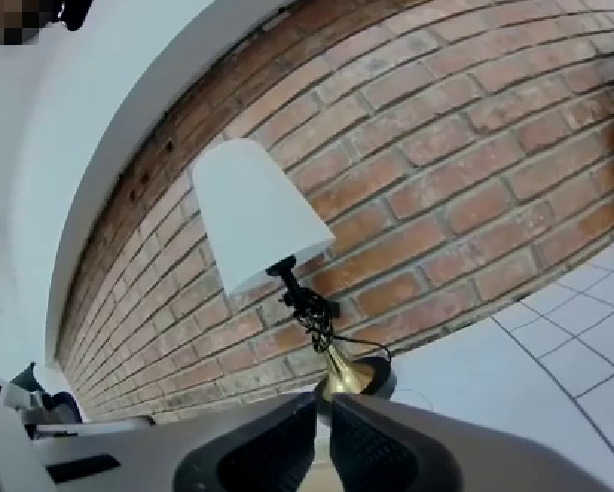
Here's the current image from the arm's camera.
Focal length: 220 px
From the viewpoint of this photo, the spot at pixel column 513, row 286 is 27.9 cm away.
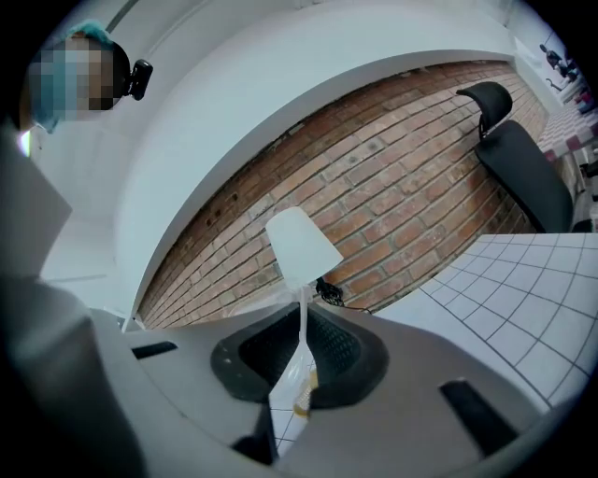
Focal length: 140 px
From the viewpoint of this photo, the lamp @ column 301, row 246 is 31.2 cm away.
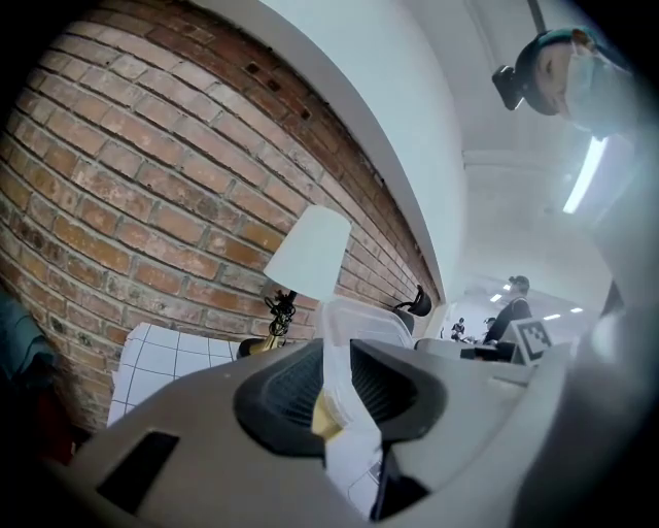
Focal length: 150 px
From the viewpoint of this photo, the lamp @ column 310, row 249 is 28.6 cm away.
